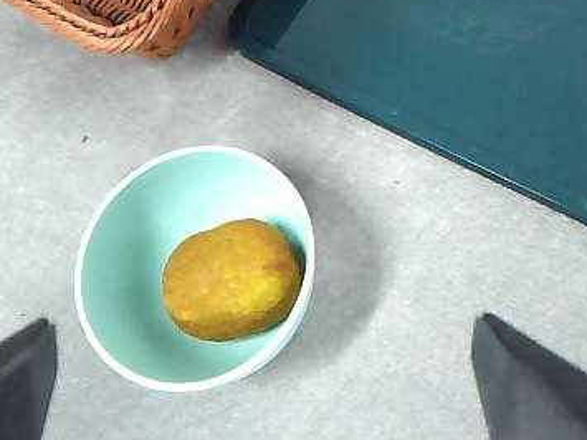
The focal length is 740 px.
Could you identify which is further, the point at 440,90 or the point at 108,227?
the point at 440,90

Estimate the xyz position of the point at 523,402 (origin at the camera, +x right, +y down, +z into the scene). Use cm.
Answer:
(3.1, 2.5, 10.5)

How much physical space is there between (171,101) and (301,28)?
93mm

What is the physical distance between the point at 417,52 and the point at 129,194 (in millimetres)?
181

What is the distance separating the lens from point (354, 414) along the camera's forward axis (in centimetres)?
36.7

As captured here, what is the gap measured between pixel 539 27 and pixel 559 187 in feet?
0.318

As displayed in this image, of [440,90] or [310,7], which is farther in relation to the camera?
[310,7]

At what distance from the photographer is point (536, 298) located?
36.6 cm

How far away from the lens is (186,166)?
0.382 m

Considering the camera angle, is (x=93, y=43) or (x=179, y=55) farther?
(x=179, y=55)

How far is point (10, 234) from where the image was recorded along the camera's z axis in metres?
0.449

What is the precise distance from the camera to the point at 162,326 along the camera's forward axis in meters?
0.389

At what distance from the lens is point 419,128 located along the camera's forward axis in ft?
1.331

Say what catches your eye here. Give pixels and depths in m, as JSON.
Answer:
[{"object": "bowl", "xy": [119, 263], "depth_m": 0.383}, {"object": "yellow-brown fruit", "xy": [232, 278], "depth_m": 0.356}]

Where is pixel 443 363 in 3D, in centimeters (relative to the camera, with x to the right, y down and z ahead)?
(7.2, 6.8, 36.6)

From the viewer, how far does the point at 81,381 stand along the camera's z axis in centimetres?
40.6

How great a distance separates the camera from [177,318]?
0.365 m

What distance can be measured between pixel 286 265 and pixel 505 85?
15.7 centimetres
